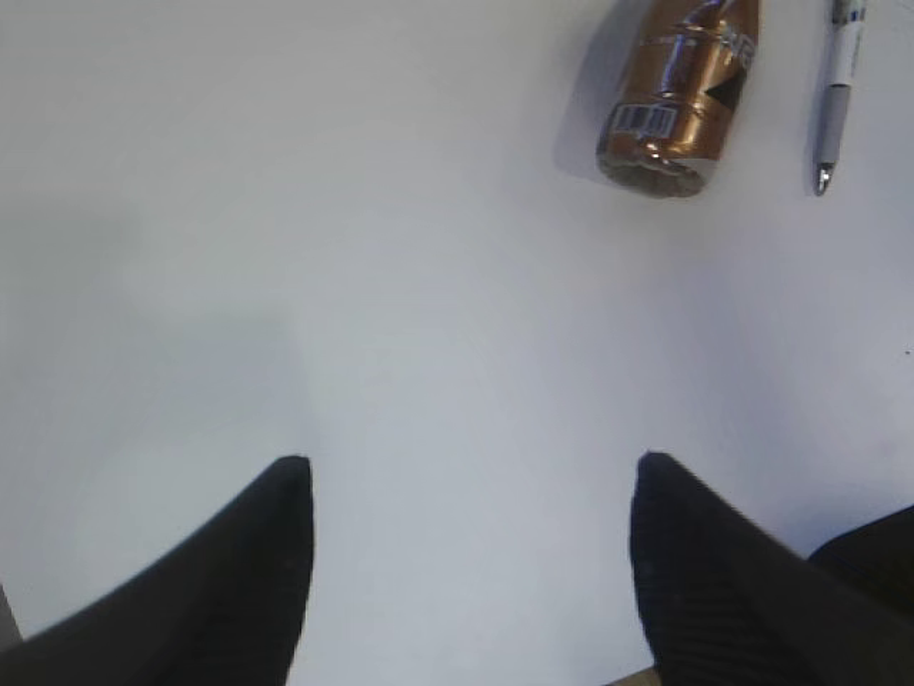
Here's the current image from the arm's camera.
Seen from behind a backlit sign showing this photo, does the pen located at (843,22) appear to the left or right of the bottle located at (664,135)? Left.
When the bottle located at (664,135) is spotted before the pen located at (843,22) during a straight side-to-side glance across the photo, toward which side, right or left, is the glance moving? Right.
